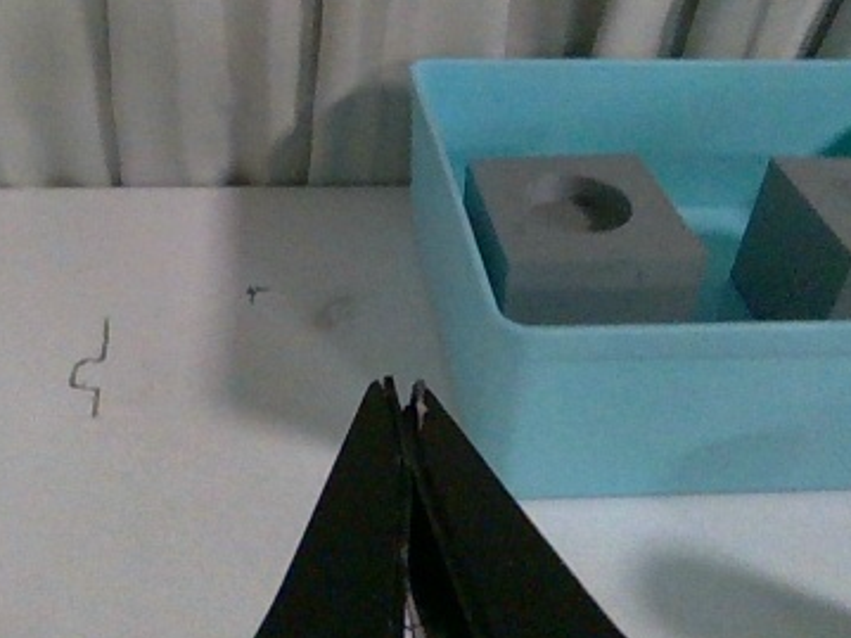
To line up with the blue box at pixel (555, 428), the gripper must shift right.
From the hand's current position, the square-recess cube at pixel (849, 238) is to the right.
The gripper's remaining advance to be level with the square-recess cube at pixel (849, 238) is 281 millimeters.
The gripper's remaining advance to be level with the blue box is 204 millimeters.
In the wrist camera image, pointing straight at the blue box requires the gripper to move down.
